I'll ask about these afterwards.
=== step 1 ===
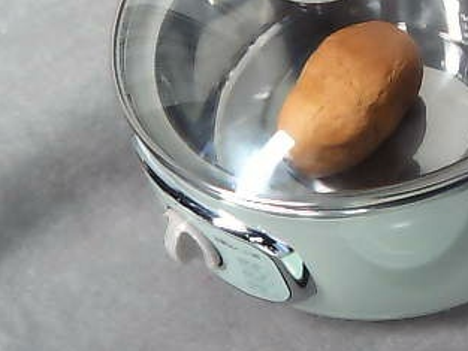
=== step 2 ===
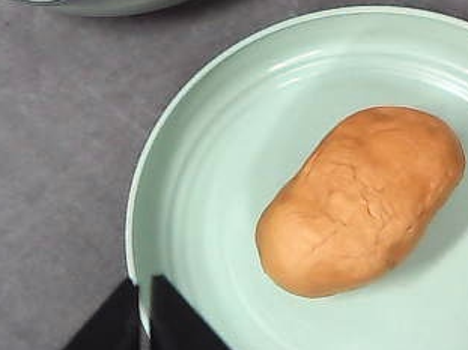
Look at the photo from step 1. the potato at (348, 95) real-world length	3.5 in
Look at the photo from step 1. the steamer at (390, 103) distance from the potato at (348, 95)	1.0 in
